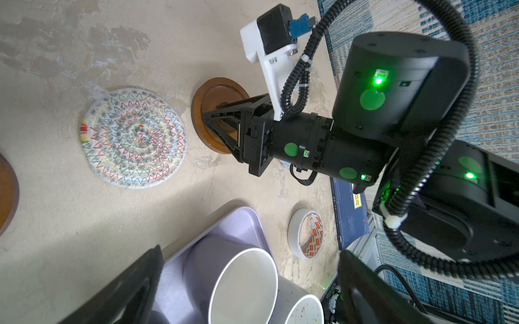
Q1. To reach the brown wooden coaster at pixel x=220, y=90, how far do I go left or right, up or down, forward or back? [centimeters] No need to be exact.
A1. left: 4 centimeters, up: 5 centimeters and forward: 22 centimeters

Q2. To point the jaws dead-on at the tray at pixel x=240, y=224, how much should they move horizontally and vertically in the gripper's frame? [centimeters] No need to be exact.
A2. left: 1 centimeter and down: 13 centimeters

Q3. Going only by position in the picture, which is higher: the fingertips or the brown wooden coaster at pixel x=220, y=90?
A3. the brown wooden coaster at pixel x=220, y=90

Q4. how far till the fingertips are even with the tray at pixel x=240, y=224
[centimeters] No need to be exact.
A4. 15 centimeters

